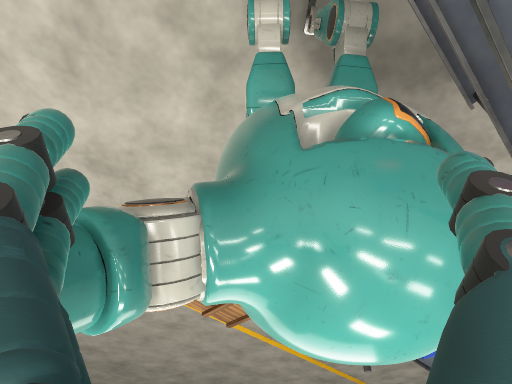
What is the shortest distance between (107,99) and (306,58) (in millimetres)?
830

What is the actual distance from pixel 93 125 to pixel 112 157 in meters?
0.184

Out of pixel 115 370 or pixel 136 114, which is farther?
pixel 115 370

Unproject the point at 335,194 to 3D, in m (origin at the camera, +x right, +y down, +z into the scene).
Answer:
(0.076, 0.002, 0.336)

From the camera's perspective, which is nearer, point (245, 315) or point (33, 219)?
point (33, 219)

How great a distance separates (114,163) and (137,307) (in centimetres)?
155.1

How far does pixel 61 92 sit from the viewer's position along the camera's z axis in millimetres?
1437

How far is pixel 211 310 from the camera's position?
2525 millimetres

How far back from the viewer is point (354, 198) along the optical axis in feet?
1.085

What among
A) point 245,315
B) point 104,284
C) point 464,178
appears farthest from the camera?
point 245,315

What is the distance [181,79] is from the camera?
1396 mm

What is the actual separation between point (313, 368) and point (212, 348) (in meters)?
1.142

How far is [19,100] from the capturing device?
1.463 m

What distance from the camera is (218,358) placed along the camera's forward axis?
348.1 cm

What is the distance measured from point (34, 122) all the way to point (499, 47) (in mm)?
560

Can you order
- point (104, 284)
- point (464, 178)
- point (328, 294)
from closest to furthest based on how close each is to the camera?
point (464, 178) < point (104, 284) < point (328, 294)

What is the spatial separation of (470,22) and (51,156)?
926 millimetres

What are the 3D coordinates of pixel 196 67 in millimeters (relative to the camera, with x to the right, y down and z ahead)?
(-231, -484, 1360)

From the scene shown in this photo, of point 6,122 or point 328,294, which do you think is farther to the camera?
point 6,122

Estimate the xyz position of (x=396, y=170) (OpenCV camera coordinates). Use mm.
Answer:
(138, -21, 345)

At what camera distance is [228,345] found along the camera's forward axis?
325.4 centimetres

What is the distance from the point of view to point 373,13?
0.799 m

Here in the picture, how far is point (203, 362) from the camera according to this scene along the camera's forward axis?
355.8 cm
